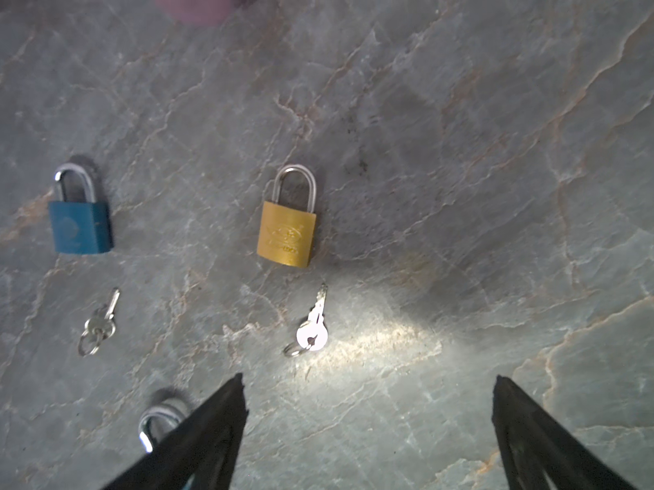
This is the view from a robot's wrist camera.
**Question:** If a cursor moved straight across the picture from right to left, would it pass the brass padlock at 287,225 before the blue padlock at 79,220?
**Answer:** yes

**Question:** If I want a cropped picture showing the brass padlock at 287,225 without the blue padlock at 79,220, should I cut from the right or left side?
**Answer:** left

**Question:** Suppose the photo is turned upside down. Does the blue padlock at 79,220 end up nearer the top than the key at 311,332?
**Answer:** no

